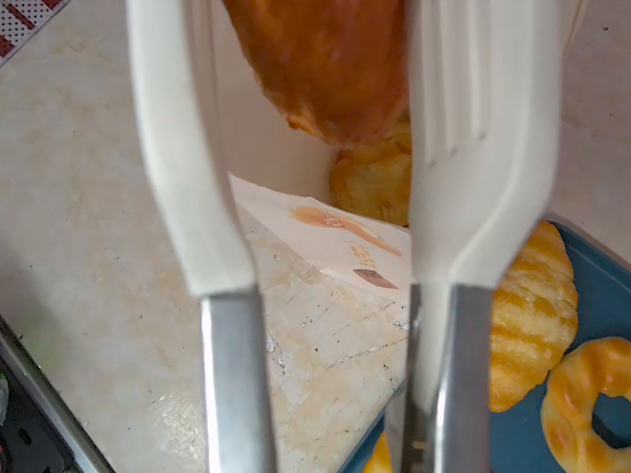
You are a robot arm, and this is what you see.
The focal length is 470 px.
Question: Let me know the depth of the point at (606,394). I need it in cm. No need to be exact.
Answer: about 35 centimetres

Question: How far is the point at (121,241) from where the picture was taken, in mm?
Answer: about 461 millimetres

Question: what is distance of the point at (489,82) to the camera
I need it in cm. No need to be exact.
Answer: about 6 centimetres

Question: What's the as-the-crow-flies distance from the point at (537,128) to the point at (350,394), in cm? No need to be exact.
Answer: about 37 centimetres

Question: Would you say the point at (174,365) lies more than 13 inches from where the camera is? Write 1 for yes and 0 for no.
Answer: 1

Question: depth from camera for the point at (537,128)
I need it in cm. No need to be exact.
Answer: about 6 centimetres

